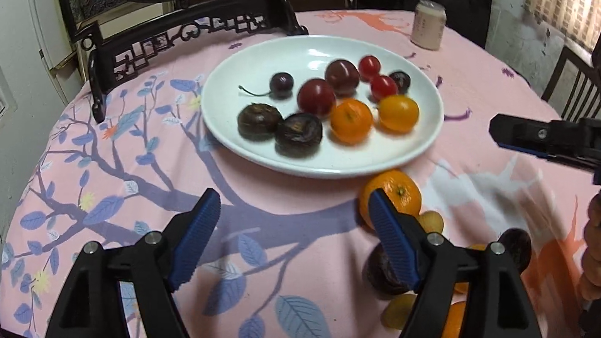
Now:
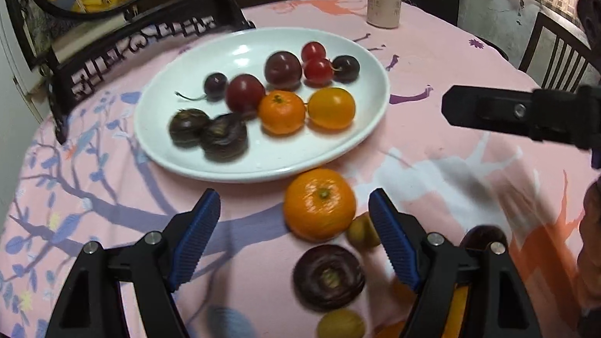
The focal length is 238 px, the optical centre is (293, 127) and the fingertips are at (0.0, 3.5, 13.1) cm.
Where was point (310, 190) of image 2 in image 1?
[388, 187]
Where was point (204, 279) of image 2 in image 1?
[276, 269]
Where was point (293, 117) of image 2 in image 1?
[363, 124]
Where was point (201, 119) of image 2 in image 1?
[273, 115]
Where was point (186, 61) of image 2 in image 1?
[247, 56]
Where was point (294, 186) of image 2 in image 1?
[373, 184]
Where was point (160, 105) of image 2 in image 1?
[223, 97]
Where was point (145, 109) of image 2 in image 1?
[210, 99]
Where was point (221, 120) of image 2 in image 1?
[297, 119]
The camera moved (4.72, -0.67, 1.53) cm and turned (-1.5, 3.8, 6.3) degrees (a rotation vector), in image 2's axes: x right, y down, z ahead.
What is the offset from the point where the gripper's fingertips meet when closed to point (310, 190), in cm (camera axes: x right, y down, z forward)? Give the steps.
Match in image 1: (388, 187)
Lens distortion: too large to triangulate
Estimated depth ≈ 13.2 cm
Right of the camera = (x - centre x) × depth / focal length = (310 - 293) × 13.2 / 238 = 0.9 cm
Down from the camera = (y - centre y) × depth / focal length = (190 - 127) × 13.2 / 238 = 3.5 cm
From the fingertips = (right, down, depth) - fingertips = (0.9, 3.5, 13.2) - (0.0, 3.5, 13.1) = (0.9, 0.0, 0.1) cm
Between the fingers? yes
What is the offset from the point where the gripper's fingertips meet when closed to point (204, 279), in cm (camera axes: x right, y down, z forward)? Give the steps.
Match in image 1: (276, 269)
Lens distortion: too large to triangulate
Estimated depth ≈ 12.3 cm
Right of the camera ≈ -5.8 cm
Down from the camera ≈ 9.8 cm
From the fingertips = (right, down, depth) - fingertips = (-5.8, 9.8, 12.3) - (0.0, 3.5, 13.1) = (-5.8, 6.3, -0.8) cm
Between the fingers? no
